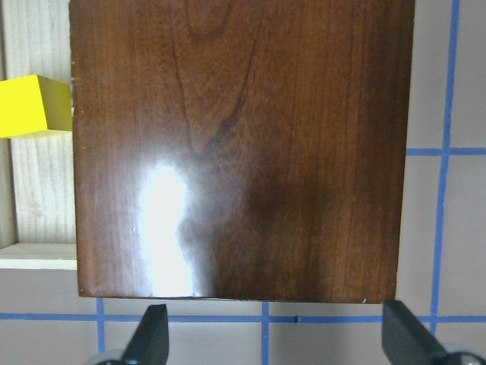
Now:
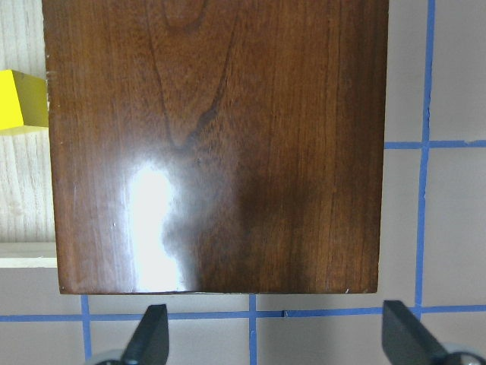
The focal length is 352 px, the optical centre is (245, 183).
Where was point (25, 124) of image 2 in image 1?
[49, 128]
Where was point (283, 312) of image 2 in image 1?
[296, 317]
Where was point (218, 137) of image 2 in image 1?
[238, 144]
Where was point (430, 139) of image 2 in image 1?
[451, 146]
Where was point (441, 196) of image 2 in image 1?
[460, 205]
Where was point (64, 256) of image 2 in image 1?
[84, 259]
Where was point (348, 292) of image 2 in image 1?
[365, 302]
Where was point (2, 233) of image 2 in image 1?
[23, 234]
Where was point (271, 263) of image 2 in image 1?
[288, 271]
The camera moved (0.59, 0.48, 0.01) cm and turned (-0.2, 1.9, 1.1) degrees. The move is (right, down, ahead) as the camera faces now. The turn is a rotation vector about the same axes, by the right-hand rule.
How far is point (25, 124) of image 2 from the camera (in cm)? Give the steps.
Match in image 1: (49, 128)
Lens distortion: small
Corrected for the turn = (49, 128) rotated by (0.2, -1.9, -1.1) degrees = (32, 130)
Parallax in x = 32 - 25 = 7 px, too small to triangulate
Estimated depth ≈ 31.2 cm
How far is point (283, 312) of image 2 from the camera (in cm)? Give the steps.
Match in image 1: (296, 317)
Lens distortion: small
Corrected for the turn = (296, 317) rotated by (0.2, -1.9, -1.1) degrees = (287, 314)
Parallax in x = 287 - 283 = 4 px, too small to triangulate
Estimated depth ≈ 51.4 cm
